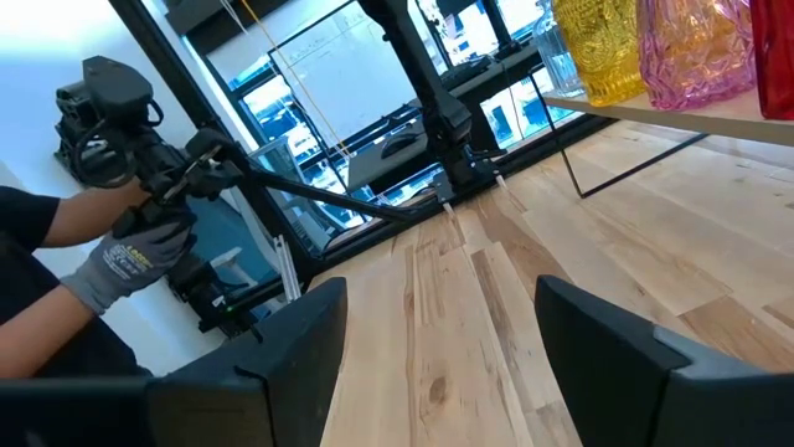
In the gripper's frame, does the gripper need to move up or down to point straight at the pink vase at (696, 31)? Up.
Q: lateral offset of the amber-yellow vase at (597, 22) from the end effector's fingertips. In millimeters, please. Right: 138 millimeters.
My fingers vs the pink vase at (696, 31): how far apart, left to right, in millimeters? Right: 151 millimeters.
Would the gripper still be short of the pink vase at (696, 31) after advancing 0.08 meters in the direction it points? Yes.
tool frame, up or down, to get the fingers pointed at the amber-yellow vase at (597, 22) Up.
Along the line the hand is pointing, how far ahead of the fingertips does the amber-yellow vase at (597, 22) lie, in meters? 0.251 meters.
